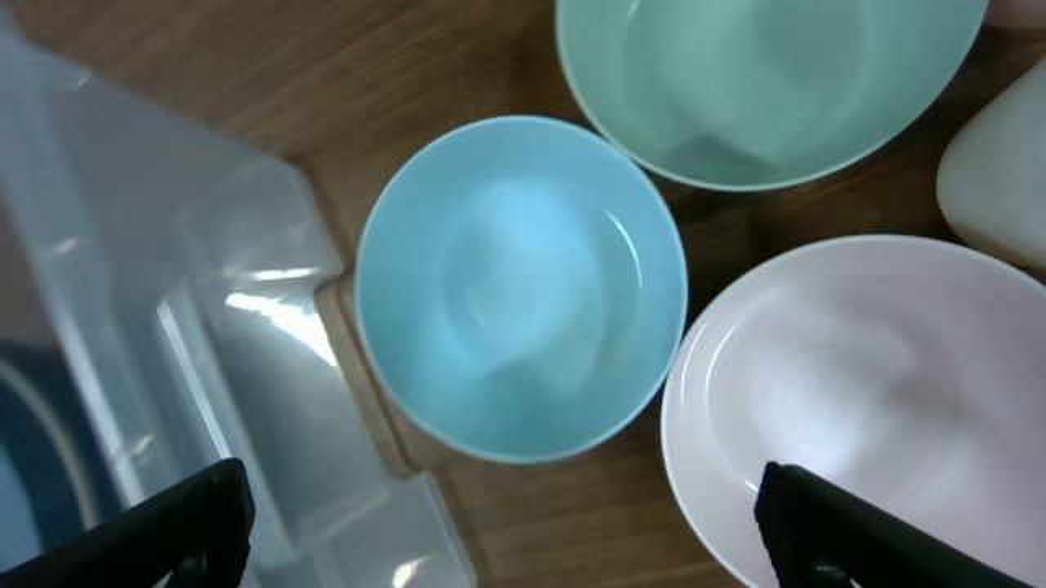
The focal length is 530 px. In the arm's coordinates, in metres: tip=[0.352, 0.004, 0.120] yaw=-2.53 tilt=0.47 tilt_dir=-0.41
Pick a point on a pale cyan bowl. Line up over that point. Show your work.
Pale cyan bowl: pixel (746, 92)
Going straight down, the gripper lands at: (600, 367)
Error right in the picture ~ 0.054 m
Error up in the picture ~ 0.109 m
Picture right, in the arm's axes = (cos(yaw), sin(yaw)) = (cos(-2.53), sin(-2.53)) = (-0.819, -0.574)
Picture up, in the arm's axes = (-sin(yaw), cos(yaw)) = (0.574, -0.819)
Move = error right * picture right + error up * picture up = 0.054 * (-0.819, -0.574) + 0.109 * (0.574, -0.819) = (0.018, -0.120) m
Target = tip + move = (0.352, 0.004) + (0.018, -0.120) = (0.370, -0.116) m
Distance to move = sqrt(0.018**2 + (-0.120)**2) = 0.121 m
Lined up already (within 0.02 m)? 0.121 >= 0.02, so no
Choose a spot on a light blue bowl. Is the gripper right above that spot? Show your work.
Light blue bowl: pixel (520, 268)
Going straight down, the gripper lands at: (600, 367)
Error right in the picture ~ -0.035 m
Error up in the picture ~ 0.041 m
Picture right, in the arm's axes = (cos(yaw), sin(yaw)) = (cos(-2.53), sin(-2.53)) = (-0.819, -0.574)
Picture up, in the arm's axes = (-sin(yaw), cos(yaw)) = (0.574, -0.819)
Move = error right * picture right + error up * picture up = -0.035 * (-0.819, -0.574) + 0.041 * (0.574, -0.819) = (0.052, -0.013) m
Target = tip + move = (0.352, 0.004) + (0.052, -0.013) = (0.404, -0.009) m
Distance to move = sqrt(0.052**2 + (-0.013)**2) = 0.054 m
Lined up (within 0.02 m)? 0.054 >= 0.02, so no
